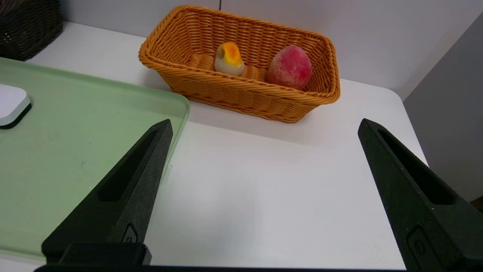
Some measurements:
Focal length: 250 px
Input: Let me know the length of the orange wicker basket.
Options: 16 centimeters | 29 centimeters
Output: 29 centimeters
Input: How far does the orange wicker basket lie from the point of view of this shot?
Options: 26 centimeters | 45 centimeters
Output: 45 centimeters
